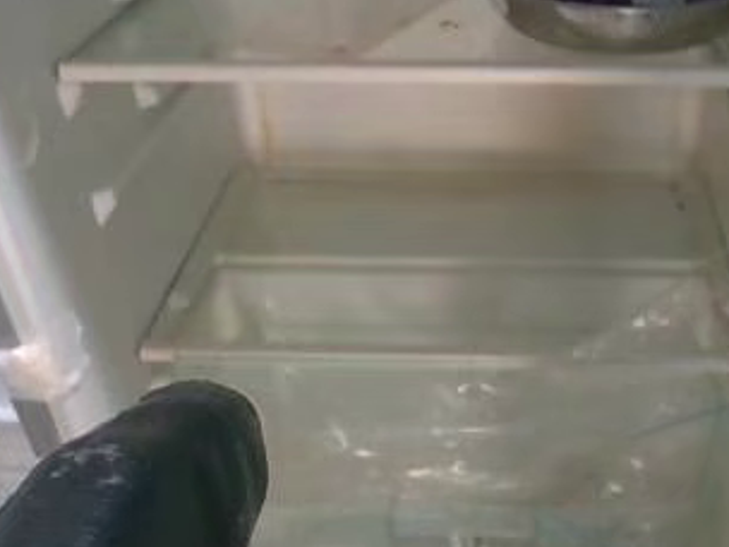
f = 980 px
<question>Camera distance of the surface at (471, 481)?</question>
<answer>About 68.2 centimeters from the camera.</answer>
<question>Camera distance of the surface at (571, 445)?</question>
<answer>About 64.4 centimeters from the camera.</answer>
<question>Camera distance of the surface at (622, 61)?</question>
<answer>About 48.2 centimeters from the camera.</answer>
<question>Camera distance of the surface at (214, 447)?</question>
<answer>About 9.0 centimeters from the camera.</answer>
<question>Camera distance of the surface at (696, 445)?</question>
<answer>About 62.6 centimeters from the camera.</answer>
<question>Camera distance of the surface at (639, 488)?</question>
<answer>About 66.3 centimeters from the camera.</answer>
